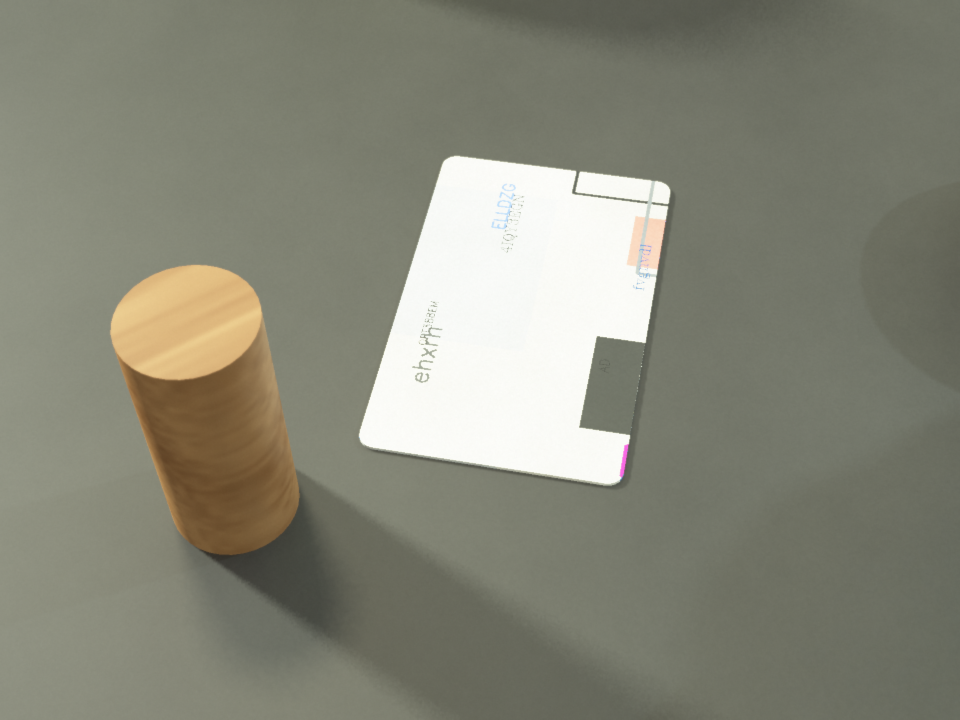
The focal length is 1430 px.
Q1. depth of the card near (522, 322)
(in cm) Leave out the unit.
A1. 30.8

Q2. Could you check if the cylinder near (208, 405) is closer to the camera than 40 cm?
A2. Yep

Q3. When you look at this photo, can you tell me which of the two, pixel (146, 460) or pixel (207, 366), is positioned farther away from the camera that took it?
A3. pixel (146, 460)

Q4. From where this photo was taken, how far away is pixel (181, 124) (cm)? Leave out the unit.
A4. 35.1

